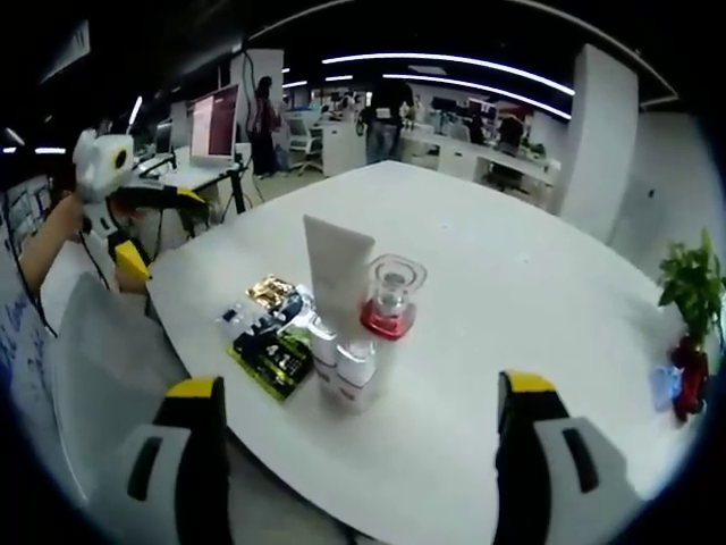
camera distance difference point 491,416 vs the small white bottle at 354,372: 4.0 cm.
est. distance the white table at 511,284 to the tall white tube at 337,282: 38.1 cm.
estimated 3D distance, point 394,444 to the small white bottle at 354,372: 10.9 cm.
